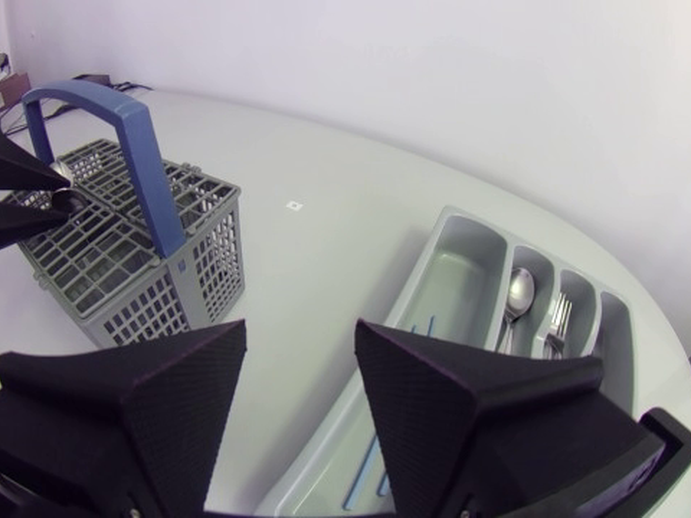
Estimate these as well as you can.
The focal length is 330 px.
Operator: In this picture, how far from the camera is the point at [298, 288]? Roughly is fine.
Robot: 13 inches
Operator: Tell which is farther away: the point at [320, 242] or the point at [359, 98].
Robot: The point at [359, 98]
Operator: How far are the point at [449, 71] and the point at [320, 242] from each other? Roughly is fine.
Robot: 15 inches
